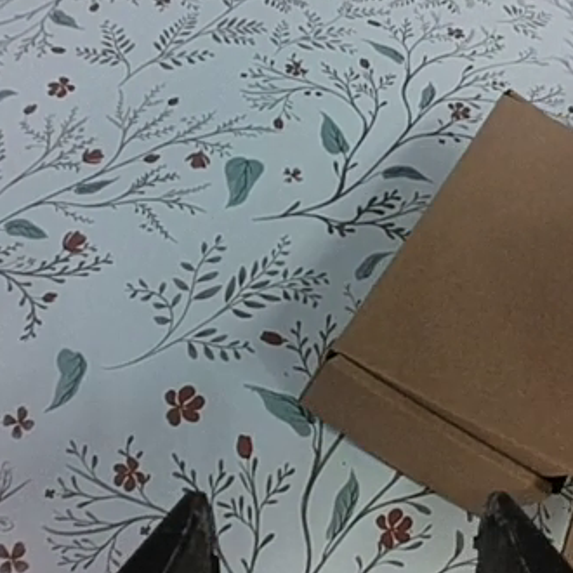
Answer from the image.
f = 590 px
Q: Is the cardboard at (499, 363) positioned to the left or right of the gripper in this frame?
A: That's right.
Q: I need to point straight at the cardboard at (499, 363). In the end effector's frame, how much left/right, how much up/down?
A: Move 0.051 m to the right and 0.038 m down.
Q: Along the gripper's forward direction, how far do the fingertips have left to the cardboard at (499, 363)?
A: Approximately 0.092 m.
